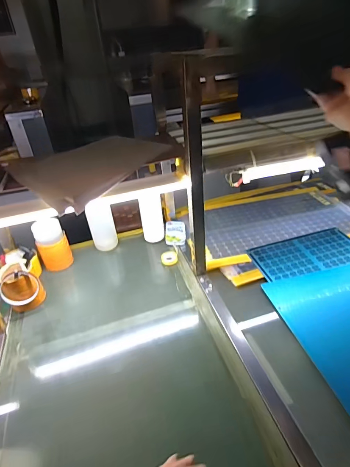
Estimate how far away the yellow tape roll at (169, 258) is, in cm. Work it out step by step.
Edge pixels: (160, 258), (177, 258)
Physical span ≈ 4.9 cm
Span in the image = 177 − 160 = 17 px
Focal length ≈ 300 px
Depth = focal length × physical span / span in the image = 300 × 4.9 / 17 = 86.5 cm
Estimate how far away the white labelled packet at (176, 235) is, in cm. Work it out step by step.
Edge pixels: (174, 220), (174, 246)
Physical span ≈ 8.2 cm
Span in the image = 246 − 220 = 26 px
Depth = focal length × physical span / span in the image = 300 × 8.2 / 26 = 94.6 cm
